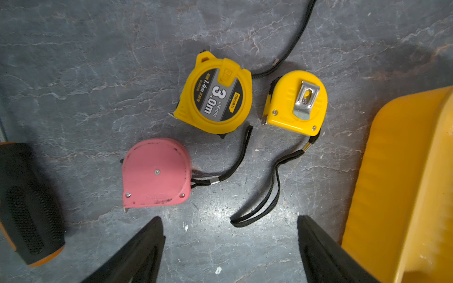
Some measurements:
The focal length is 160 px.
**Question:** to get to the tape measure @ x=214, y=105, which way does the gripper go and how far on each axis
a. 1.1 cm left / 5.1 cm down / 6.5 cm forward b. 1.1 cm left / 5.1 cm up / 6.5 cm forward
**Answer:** b

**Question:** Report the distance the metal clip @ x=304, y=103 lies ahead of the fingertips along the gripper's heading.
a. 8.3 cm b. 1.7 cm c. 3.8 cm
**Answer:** a

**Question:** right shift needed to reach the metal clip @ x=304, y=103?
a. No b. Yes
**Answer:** b

